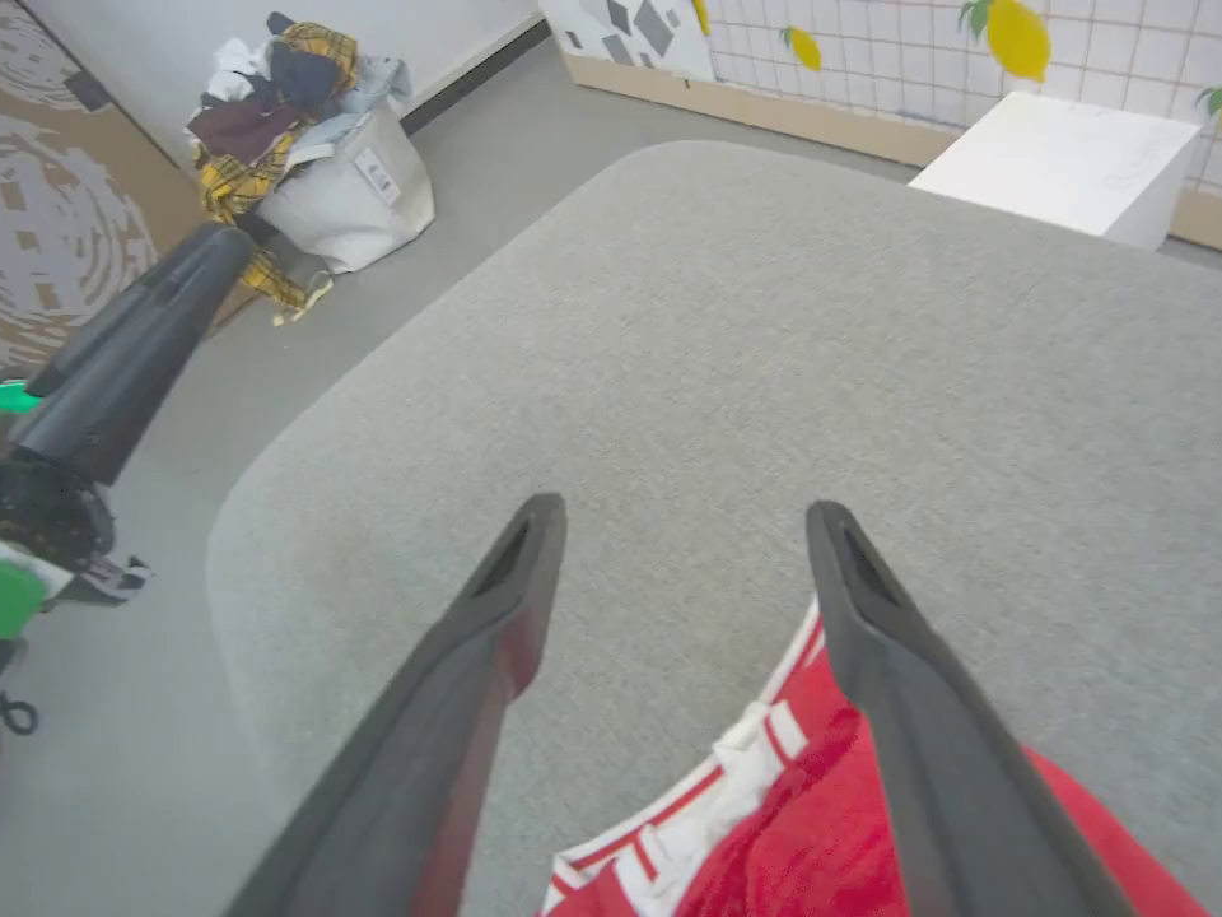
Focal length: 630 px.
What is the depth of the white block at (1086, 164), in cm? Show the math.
Actual span ≈ 23.3 cm
Opposite edges: (965, 132), (1180, 189)
Apparent span = √((1180 − 965)² + (189 − 132)²) = 222 px
Depth = focal length × actual span ÷ apparent span = 630 × 23.3 ÷ 222 = 66.1 cm
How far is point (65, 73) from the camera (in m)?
1.15
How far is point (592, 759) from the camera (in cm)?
24.0
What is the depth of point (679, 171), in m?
0.50
